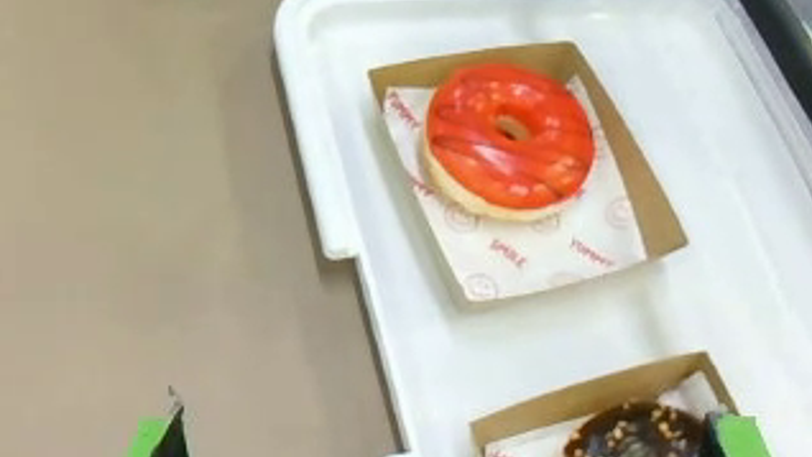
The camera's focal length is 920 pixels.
In standard image coordinates, where y grows downward, which of the red-glazed donut at 506,128 or the chocolate donut at 624,453 has the larger y value? Answer: the chocolate donut
Turn the image a quarter turn anticlockwise: which of the chocolate donut at 624,453 or the red-glazed donut at 506,128 is then nearer the right-hand edge? Answer: the chocolate donut
